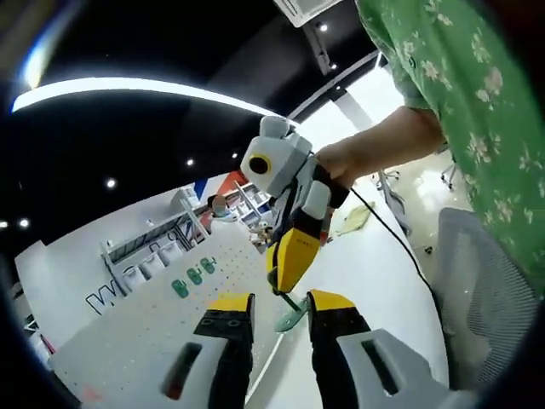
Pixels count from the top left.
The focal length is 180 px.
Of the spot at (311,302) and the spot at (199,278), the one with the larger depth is the spot at (199,278).
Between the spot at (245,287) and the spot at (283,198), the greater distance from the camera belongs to the spot at (245,287).
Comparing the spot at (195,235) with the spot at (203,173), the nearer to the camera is the spot at (195,235).
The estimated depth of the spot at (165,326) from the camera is 25 centimetres.
